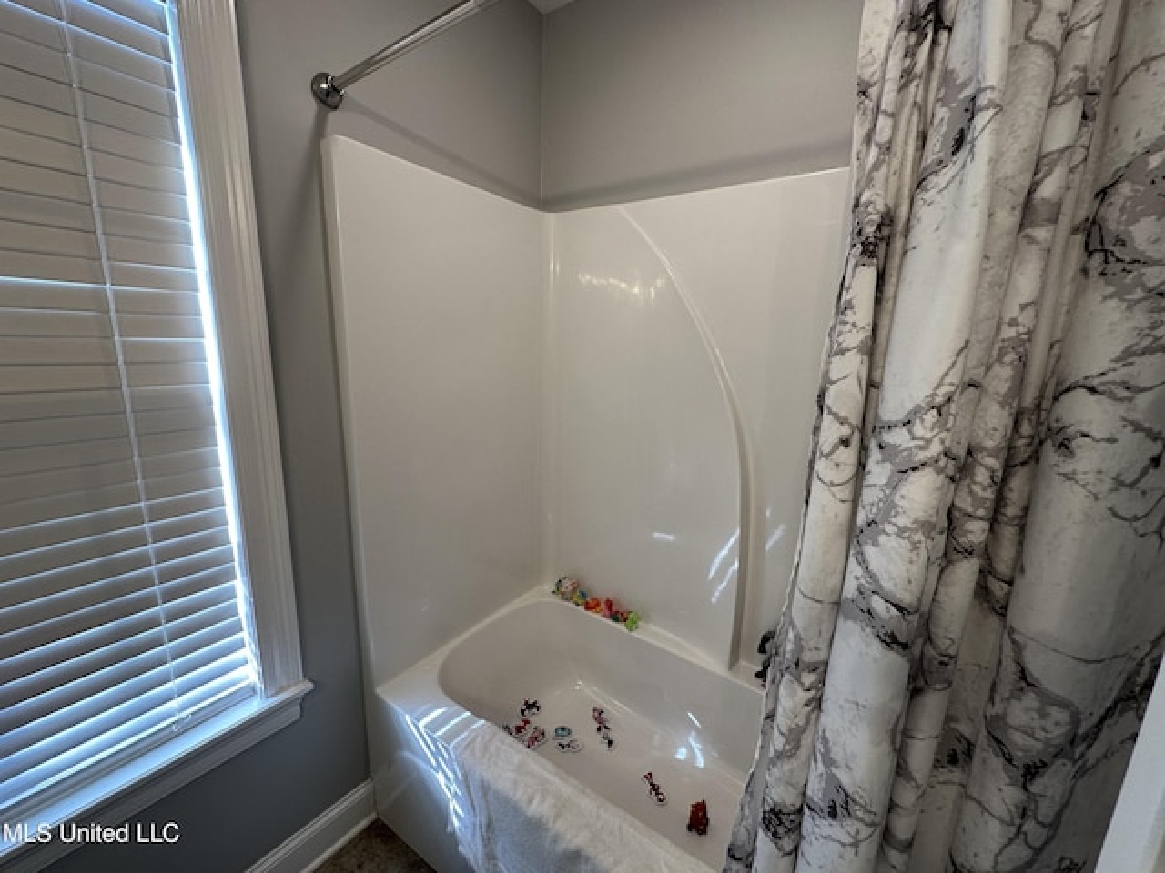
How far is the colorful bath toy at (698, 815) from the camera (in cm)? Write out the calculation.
Edge pixels: (703, 799), (697, 835)
True size ≈ 10.8 cm
Apparent size = √((703 - 697)² + (835 - 799)²) = 36 px
Focal length ≈ 450 px
Distance from the camera = focal length × true size / apparent size = 450 × 10.8 / 36 = 135.0 cm
